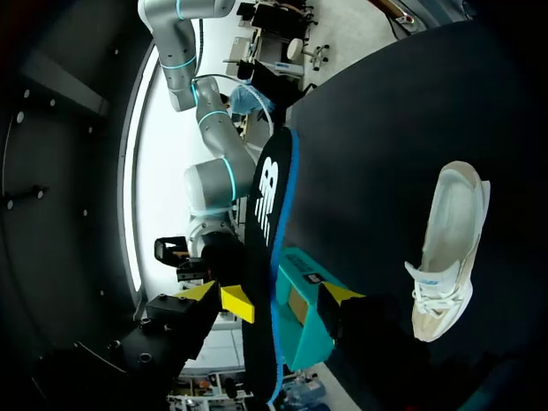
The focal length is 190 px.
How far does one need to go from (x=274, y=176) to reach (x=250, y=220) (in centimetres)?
5.2

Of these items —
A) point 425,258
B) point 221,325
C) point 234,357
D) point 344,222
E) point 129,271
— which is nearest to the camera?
point 425,258

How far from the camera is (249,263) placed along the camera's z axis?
14.6cm

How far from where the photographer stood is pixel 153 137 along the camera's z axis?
2.51m

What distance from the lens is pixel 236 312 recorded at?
0.15 m

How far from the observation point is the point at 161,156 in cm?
261.1

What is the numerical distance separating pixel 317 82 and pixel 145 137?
2.82m

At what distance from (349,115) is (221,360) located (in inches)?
126.85

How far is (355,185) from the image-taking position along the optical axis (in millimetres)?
459

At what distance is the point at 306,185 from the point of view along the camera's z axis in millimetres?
711

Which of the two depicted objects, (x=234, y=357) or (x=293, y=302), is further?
(x=234, y=357)

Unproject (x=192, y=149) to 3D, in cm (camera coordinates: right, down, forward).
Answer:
(-131.2, -92.2, 274.1)

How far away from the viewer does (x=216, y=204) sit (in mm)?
363

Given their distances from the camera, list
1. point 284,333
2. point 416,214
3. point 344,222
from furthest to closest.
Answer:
point 284,333
point 344,222
point 416,214

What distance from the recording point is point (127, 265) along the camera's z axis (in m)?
2.30

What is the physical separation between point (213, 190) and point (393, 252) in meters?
0.39

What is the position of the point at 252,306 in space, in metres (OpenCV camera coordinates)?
(-0.017, 0.083, 0.137)

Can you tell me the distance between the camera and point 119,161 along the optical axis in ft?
6.89

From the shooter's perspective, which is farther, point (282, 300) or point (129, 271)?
point (129, 271)

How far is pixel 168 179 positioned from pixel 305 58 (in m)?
3.00

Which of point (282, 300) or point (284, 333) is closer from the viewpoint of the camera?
point (284, 333)

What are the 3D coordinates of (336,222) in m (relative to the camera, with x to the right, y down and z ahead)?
(0.184, 0.050, 0.526)

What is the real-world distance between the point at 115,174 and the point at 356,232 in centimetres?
326.3
